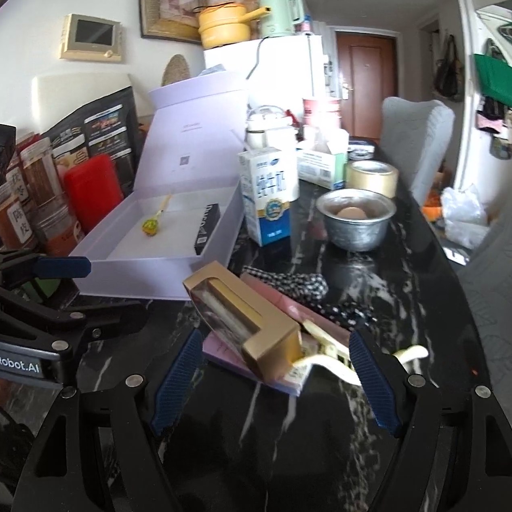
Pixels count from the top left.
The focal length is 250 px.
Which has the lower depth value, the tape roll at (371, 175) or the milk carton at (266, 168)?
milk carton
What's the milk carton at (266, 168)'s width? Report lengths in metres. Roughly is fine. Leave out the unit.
0.06
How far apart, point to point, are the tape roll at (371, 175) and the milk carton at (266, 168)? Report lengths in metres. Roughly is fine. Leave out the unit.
0.22
